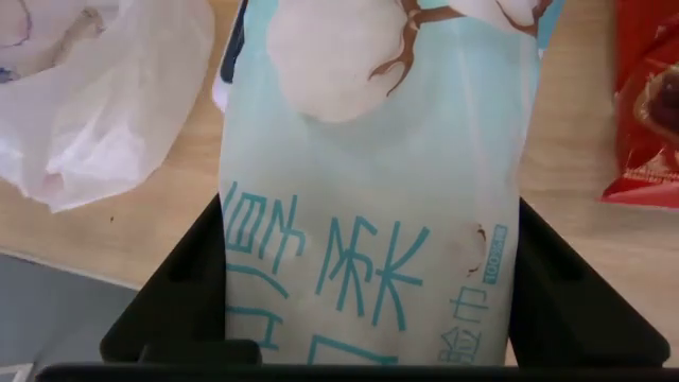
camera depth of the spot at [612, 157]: 0.20m.
